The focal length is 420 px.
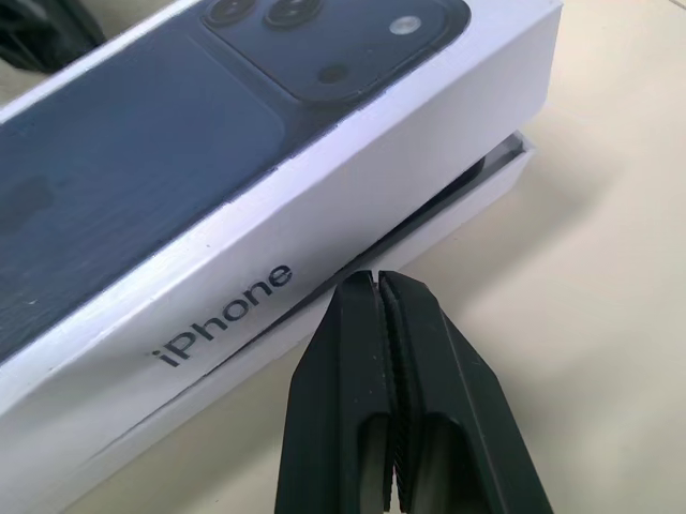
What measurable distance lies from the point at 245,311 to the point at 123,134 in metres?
0.048

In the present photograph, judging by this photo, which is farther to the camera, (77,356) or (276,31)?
(276,31)

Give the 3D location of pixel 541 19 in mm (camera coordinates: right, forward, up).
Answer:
(39, 81, 46)

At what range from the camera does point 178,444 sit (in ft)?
0.374

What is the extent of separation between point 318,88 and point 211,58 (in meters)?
0.033

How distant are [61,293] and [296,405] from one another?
0.156 feet

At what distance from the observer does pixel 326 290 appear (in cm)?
10.0

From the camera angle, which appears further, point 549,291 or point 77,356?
point 549,291

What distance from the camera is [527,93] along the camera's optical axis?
0.095 m

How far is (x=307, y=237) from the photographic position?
0.083m

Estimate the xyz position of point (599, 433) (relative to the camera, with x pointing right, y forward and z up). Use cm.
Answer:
(6.6, 10.5, -4.4)

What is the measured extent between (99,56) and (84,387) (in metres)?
0.087

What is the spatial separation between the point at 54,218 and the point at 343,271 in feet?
0.201

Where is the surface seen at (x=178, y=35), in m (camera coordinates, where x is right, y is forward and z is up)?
(-0.041, 0.108, 0.057)

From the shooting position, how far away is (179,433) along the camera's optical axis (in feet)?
0.377

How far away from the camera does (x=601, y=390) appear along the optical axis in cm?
10.9

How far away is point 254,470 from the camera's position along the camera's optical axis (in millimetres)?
110

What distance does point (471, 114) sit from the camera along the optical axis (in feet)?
0.287

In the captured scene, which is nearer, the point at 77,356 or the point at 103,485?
the point at 77,356

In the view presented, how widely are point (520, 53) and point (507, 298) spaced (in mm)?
66

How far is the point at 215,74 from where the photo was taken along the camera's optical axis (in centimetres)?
9.6
